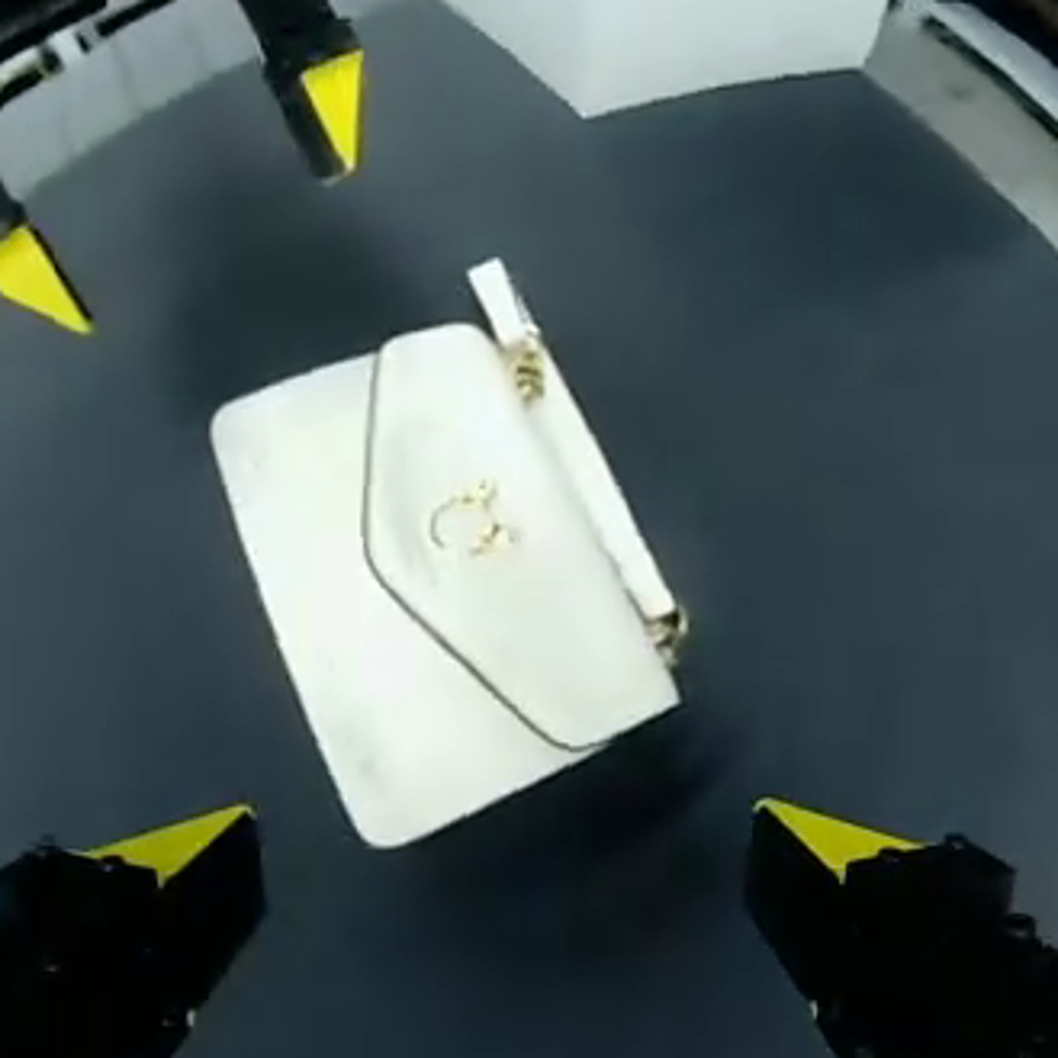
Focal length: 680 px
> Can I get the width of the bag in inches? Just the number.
5.1
